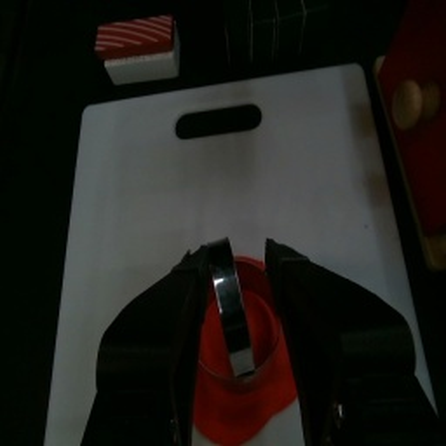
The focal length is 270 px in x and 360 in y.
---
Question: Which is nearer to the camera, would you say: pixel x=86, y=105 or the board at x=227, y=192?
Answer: the board at x=227, y=192

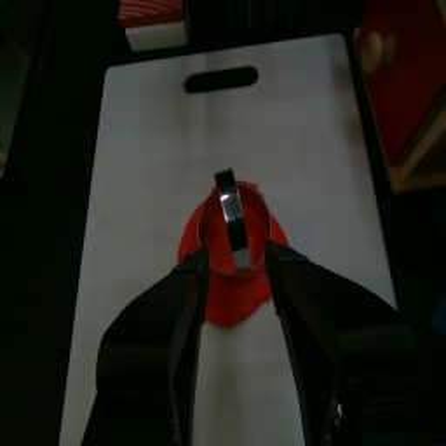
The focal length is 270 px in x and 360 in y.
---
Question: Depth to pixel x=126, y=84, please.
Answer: roughly 333 mm

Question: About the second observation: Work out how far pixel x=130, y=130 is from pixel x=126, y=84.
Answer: roughly 54 mm

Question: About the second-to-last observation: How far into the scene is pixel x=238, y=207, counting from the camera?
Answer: roughly 242 mm

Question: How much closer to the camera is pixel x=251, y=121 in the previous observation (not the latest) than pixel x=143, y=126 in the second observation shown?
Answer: 45 mm

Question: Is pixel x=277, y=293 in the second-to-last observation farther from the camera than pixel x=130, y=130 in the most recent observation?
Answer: no

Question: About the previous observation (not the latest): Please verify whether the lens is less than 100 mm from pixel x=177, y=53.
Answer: no

